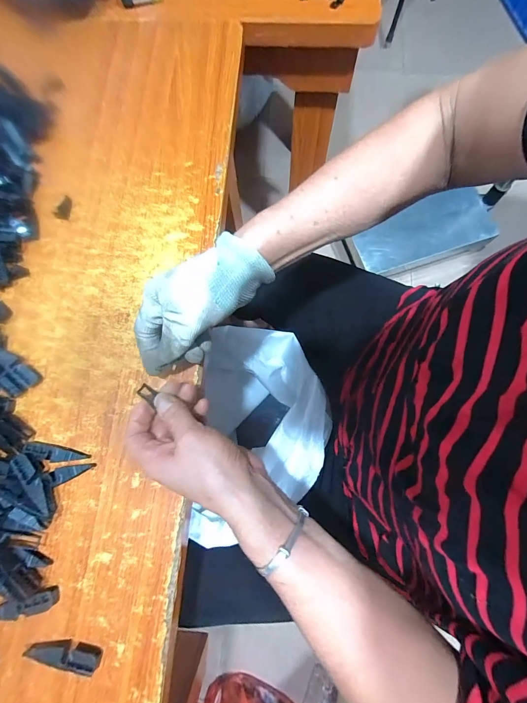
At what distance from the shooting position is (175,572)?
0.994ft

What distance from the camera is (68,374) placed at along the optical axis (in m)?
0.352

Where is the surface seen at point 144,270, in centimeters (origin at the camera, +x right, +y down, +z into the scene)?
(-14.3, -9.7, 37.8)

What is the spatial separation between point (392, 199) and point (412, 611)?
13.02 inches

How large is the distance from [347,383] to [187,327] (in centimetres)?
26.5

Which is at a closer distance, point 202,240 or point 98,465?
point 98,465

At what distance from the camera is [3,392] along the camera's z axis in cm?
33.5

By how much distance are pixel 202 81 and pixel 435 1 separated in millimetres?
1518

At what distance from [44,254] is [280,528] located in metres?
0.407

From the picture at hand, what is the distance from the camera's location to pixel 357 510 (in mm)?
378

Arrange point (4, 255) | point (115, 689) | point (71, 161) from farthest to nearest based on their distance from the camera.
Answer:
point (71, 161), point (4, 255), point (115, 689)

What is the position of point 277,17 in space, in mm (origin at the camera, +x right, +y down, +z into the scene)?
(21, -489, 462)

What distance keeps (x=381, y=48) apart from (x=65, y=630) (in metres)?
1.781

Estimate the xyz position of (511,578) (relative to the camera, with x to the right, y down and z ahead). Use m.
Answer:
(0.130, 0.119, 0.165)

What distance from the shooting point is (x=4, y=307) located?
37.0cm

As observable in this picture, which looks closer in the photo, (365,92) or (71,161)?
(71,161)

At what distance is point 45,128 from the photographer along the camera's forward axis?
0.426m

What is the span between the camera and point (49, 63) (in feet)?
1.467

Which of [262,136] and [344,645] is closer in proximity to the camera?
[344,645]

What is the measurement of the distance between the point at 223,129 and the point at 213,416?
0.531 m

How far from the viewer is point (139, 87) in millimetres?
439

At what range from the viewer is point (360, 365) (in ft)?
1.419

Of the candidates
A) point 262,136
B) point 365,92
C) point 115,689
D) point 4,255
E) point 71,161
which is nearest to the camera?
point 115,689
